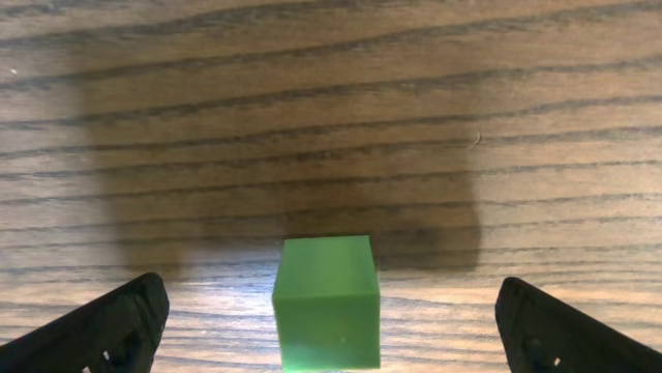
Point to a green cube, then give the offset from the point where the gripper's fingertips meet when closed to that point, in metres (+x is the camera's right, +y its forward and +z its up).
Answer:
(326, 300), offset (-0.002, -0.016, 0.002)

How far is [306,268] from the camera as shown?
9.0 cm

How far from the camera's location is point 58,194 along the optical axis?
10.3cm

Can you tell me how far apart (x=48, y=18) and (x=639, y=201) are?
174 mm

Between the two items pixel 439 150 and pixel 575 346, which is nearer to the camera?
pixel 575 346

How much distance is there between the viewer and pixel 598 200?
4.07 inches

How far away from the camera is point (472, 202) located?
0.342ft

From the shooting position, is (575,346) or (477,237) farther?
(477,237)

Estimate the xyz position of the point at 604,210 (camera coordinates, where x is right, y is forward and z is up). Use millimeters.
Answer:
(86, 105, -6)

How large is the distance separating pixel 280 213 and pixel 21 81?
0.079 meters

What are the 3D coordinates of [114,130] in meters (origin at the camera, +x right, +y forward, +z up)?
(-0.062, 0.096, 0.017)

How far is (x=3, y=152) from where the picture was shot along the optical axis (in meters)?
0.098

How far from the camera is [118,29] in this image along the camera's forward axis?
0.281ft

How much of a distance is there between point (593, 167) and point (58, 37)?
0.152 metres

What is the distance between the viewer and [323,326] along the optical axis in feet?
0.276

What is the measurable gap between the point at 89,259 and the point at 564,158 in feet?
0.503

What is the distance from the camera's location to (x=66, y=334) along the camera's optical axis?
6.6cm

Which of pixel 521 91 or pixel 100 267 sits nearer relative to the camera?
pixel 521 91
